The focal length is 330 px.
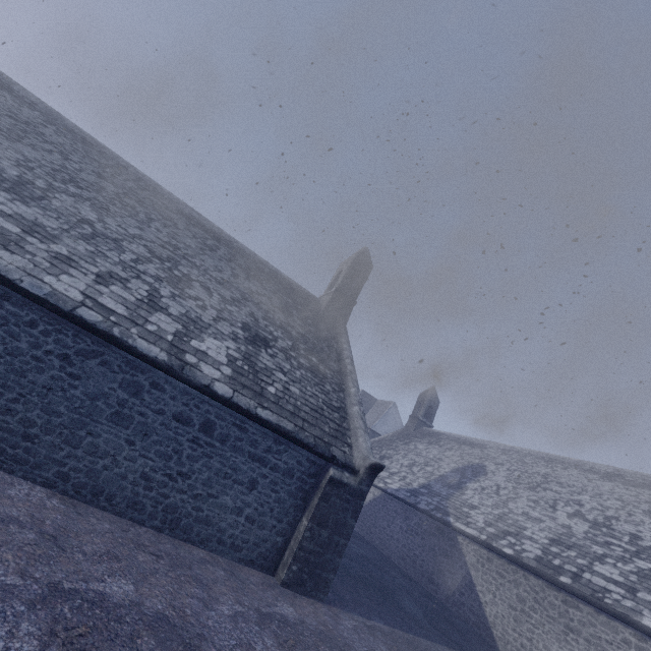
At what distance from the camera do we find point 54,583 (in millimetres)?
3951

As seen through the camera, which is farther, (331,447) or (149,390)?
(331,447)

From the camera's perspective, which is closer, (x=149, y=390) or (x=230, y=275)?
(x=149, y=390)

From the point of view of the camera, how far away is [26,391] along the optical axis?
602 centimetres

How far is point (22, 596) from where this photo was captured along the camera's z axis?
355 cm

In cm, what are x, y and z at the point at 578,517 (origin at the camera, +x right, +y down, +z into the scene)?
(1065, 808, 1372)

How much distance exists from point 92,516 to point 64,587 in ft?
7.03

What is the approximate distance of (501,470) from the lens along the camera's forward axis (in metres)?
18.9

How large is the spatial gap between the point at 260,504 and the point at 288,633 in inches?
94.8

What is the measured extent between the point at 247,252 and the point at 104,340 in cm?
878

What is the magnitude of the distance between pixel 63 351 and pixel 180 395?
2.31m

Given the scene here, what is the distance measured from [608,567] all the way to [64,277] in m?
18.1

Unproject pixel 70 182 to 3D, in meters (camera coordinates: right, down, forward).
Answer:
(-7.42, -4.16, 9.48)

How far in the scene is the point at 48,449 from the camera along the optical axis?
19.8 ft

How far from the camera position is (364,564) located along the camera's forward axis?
1298 cm

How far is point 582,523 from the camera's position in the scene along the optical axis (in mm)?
13305

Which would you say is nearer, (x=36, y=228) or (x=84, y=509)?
(x=84, y=509)

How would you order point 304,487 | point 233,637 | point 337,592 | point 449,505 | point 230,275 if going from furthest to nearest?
point 449,505, point 230,275, point 337,592, point 304,487, point 233,637

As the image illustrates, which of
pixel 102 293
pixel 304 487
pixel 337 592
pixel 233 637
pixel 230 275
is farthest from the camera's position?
pixel 230 275

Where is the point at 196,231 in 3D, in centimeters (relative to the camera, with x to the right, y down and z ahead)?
(-505, -369, 1277)

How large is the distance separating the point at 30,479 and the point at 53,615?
3363 millimetres

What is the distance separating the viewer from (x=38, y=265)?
21.7 feet

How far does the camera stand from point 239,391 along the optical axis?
7.75 m
